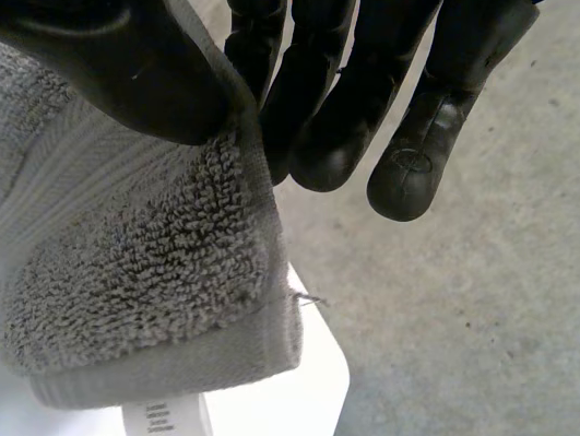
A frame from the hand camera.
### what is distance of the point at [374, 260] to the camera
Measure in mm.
707 mm

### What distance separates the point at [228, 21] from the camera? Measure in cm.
68.5 cm

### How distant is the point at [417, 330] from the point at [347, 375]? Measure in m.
0.141 m

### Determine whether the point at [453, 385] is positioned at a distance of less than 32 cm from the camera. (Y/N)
N

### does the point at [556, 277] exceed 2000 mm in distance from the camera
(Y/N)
N

